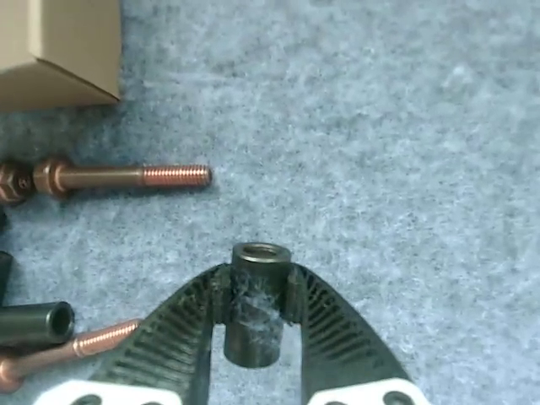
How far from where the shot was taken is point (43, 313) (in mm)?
162

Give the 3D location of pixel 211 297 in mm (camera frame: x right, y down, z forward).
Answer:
(-20, 27, 109)

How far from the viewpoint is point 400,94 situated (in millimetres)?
157

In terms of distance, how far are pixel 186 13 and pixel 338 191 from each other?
102 mm

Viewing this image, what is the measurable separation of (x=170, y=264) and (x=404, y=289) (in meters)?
0.101

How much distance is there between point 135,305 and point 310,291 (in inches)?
3.80

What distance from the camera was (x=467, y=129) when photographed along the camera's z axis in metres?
0.154

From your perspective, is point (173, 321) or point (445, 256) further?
point (445, 256)

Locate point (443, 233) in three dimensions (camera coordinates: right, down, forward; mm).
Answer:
(67, 12, 156)

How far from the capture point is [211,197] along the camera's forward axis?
167mm

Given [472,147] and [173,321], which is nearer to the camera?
[173,321]

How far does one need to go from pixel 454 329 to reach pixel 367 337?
8.3 cm

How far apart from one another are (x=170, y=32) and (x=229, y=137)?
53 mm

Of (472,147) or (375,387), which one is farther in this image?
(472,147)

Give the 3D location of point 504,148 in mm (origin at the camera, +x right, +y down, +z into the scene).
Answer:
(90, -22, 153)

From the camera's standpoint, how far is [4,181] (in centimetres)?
16.2

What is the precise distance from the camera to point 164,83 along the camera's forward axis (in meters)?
0.169

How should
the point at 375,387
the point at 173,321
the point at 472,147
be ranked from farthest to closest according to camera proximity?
the point at 472,147 > the point at 173,321 > the point at 375,387

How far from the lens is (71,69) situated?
0.435ft

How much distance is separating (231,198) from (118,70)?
0.073 meters

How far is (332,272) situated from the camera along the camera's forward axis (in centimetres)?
16.1

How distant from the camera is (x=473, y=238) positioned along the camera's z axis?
15.5cm

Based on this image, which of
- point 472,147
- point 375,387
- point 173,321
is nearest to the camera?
point 375,387
